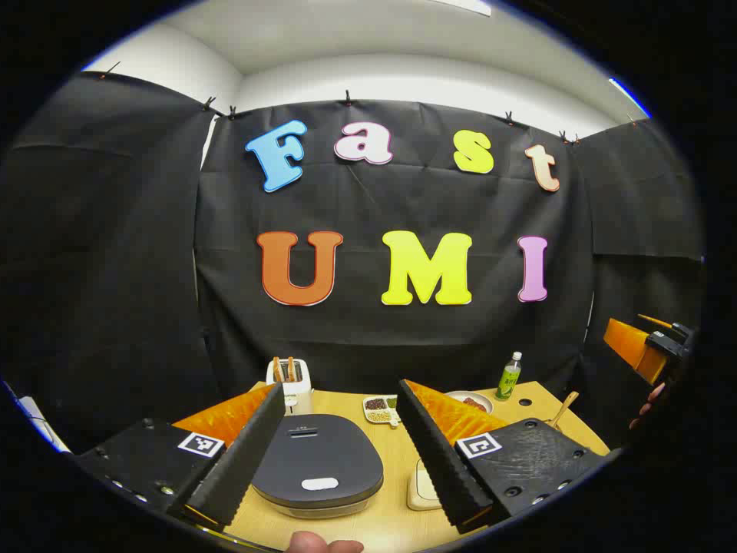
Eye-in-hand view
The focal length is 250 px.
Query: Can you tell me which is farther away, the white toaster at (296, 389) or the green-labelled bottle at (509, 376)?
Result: The green-labelled bottle.
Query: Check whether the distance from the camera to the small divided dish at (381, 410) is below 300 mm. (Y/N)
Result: N.
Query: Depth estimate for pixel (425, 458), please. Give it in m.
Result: 0.071 m.
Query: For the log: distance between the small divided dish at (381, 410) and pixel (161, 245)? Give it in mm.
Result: 933 mm.
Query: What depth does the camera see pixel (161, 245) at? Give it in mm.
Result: 598 mm.
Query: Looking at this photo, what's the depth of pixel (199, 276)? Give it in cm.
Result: 77.4 cm.
